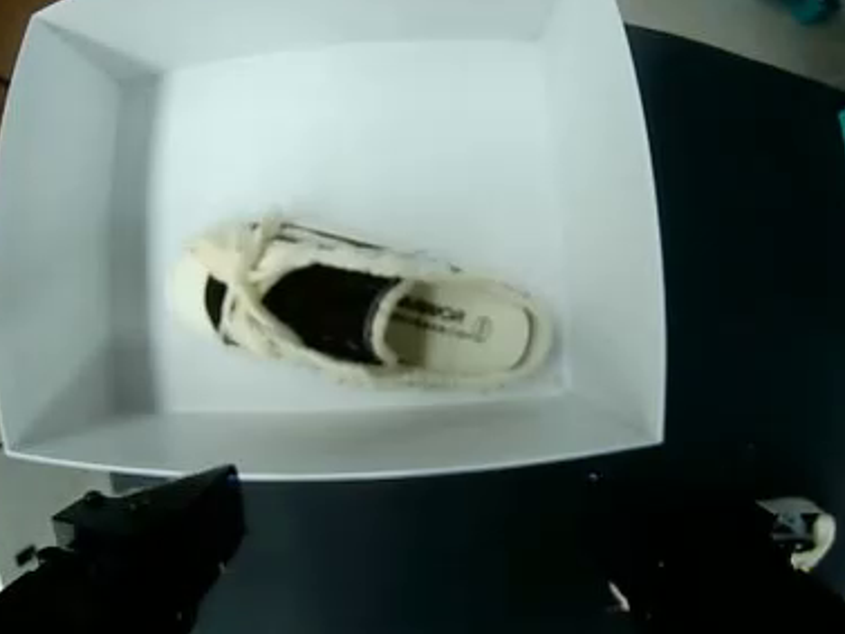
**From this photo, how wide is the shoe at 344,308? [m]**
Approx. 0.080m

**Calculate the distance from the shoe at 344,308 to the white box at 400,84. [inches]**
Approx. 7.5in

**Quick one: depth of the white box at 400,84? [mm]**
Approx. 339mm

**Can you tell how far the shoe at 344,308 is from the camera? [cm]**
Approx. 27.9cm

